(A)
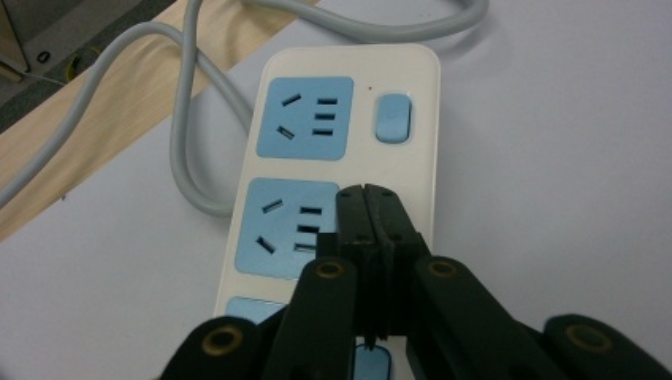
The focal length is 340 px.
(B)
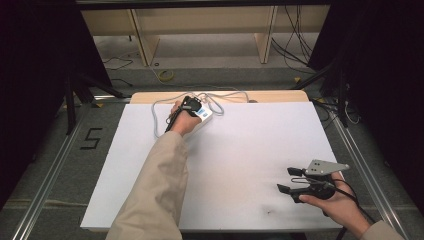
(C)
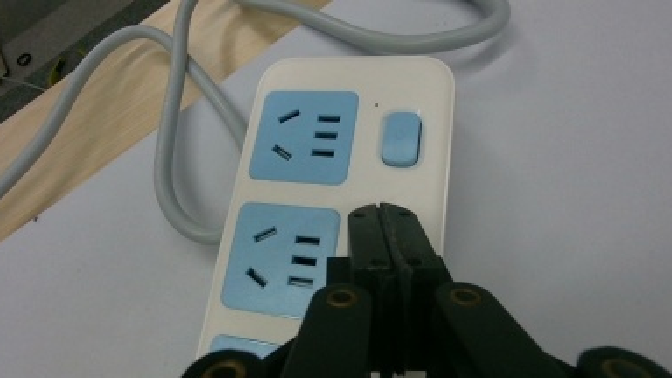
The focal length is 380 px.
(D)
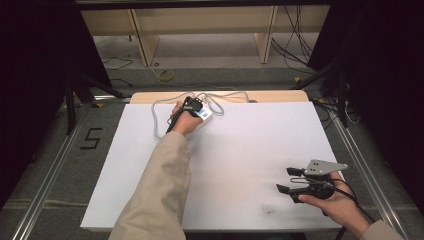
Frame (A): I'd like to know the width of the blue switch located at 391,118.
Approximately 12mm.

